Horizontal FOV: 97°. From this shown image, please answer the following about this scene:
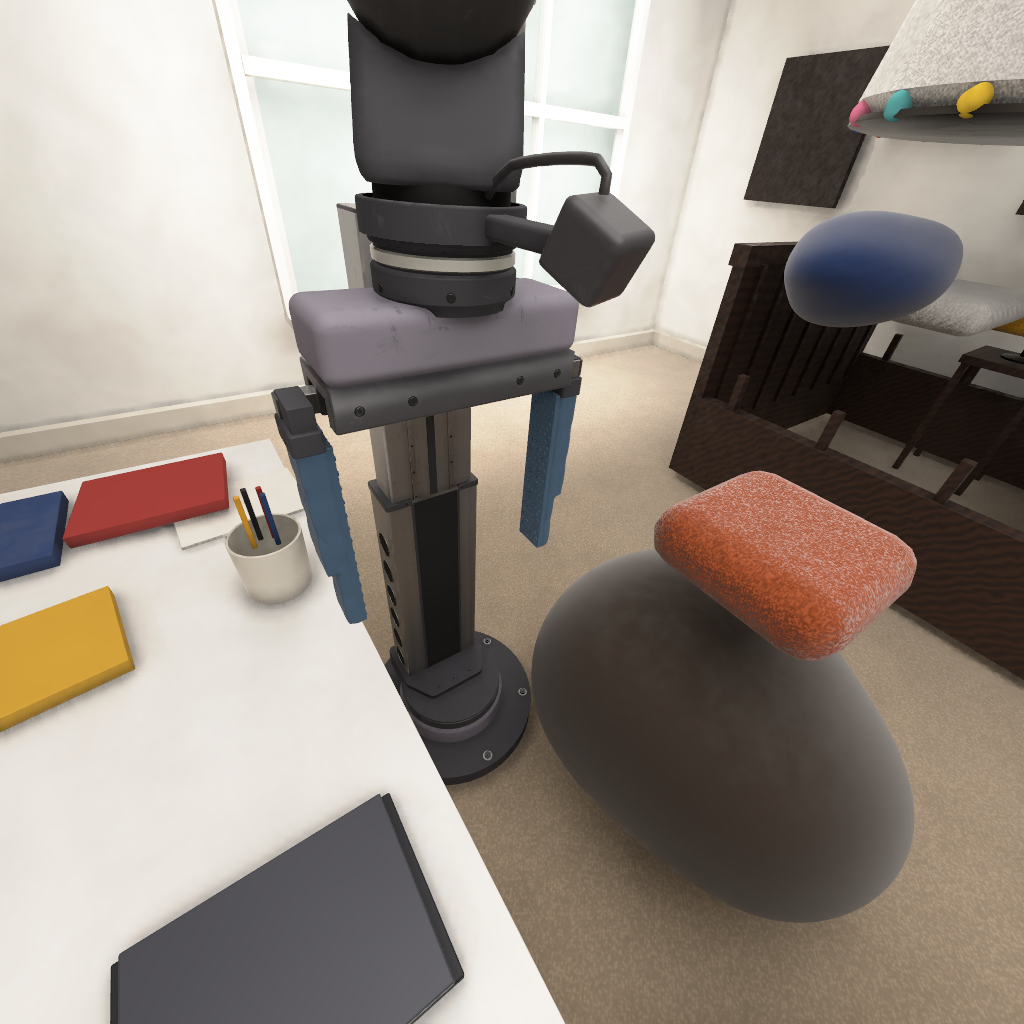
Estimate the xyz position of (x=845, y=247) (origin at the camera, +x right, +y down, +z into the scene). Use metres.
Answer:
(1.064, -0.843, 1.434)

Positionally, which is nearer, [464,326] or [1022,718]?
[464,326]

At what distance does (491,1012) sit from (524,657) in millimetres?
1133

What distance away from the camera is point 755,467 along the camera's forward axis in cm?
208.2

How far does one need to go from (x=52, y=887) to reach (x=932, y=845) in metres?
1.766

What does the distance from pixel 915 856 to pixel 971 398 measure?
2.687m

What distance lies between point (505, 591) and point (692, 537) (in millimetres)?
1096

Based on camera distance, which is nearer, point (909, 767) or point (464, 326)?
point (464, 326)

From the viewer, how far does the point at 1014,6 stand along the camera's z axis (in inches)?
48.64

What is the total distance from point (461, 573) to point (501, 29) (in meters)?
1.068

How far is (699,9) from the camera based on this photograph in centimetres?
309.1

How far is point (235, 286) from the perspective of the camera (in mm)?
2471

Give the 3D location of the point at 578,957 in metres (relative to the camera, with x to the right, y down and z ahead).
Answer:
(0.141, 0.945, 0.954)

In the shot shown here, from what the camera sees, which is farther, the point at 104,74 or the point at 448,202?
the point at 104,74

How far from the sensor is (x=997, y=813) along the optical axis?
1.229 meters

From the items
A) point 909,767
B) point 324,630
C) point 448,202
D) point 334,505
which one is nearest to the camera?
point 448,202

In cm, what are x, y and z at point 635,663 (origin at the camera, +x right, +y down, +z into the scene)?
(24.0, 29.4, 87.4)

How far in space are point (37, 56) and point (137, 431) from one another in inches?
60.42

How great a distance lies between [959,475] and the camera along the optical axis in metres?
1.509

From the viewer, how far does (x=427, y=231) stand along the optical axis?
0.163 metres

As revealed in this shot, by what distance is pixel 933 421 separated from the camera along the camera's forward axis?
2780 millimetres

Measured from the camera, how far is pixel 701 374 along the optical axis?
2.166 m

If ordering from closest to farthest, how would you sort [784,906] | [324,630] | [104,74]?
[324,630], [784,906], [104,74]
